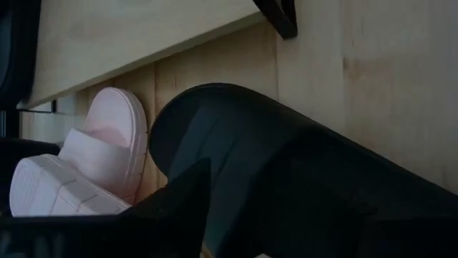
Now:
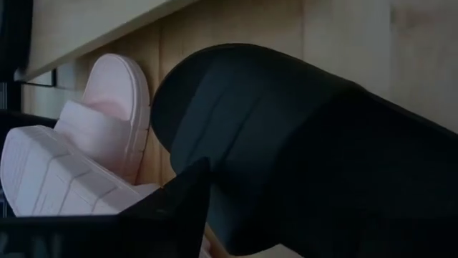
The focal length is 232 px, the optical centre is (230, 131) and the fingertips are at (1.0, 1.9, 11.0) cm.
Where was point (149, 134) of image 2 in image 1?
[146, 158]
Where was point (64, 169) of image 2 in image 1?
[72, 195]
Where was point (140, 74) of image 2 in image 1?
[138, 105]
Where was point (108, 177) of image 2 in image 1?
[111, 199]
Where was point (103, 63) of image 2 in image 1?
[103, 95]
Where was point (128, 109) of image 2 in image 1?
[128, 137]
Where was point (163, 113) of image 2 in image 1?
[160, 142]
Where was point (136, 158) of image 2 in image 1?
[135, 180]
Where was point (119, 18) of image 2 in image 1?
[120, 61]
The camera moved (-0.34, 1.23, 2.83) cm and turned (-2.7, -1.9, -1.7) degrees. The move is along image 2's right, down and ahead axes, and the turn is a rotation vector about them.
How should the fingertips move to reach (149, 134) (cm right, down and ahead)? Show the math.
Same point in image 1: (146, 158)
Lens distortion: small, but the point shifts too little to triangulate reliably
Depth by eye ~ 22.8 cm
Right of the camera = (x - centre x) * depth / focal length = (149 - 230) * 22.8 / 232 = -8.0 cm
Down from the camera = (y - centre y) * depth / focal length = (134 - 131) * 22.8 / 232 = 0.3 cm
From the fingertips = (right, down, depth) - fingertips = (-8.0, 0.3, 22.8) - (1.0, 1.9, 11.0) = (-9.0, -1.6, 11.8) cm
Between the fingers? no
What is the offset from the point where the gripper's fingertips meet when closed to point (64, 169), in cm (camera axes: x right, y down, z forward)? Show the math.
Same point in image 1: (72, 195)
Lens distortion: small
With the camera's turn undone = (72, 195) rotated by (2.7, 1.9, 1.7) degrees = (83, 178)
Shift in x = 83 - 64 = 19 px
Pixels from centre = 83 - 230 = -147 px
Depth = (focal length * move right - pixels from centre * move ahead) / shift = (232 * (-0.34) - (-147) * 2.83) / 19 = (-78.88 - (-416.01)) / 19 = 337.13 / 19 = 17.7 cm
Right of the camera ~ -12.8 cm
Down from the camera ~ 3.0 cm
From the fingertips = (right, down, depth) - fingertips = (-12.8, 3.0, 17.7) - (1.0, 1.9, 11.0) = (-13.8, 1.1, 6.7) cm
Between the fingers? no
